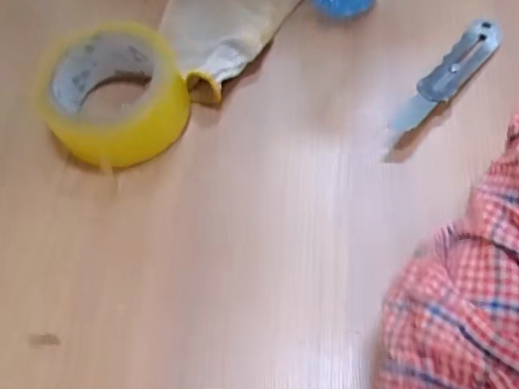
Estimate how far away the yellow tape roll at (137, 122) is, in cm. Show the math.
Edge pixels: (37, 98), (190, 98)
Actual size ~ 12.1 cm
Size in the image = 190 - 37 = 153 px
Focal length ~ 560 px
Depth = focal length * actual size / size in the image = 560 * 12.1 / 153 = 44.3 cm
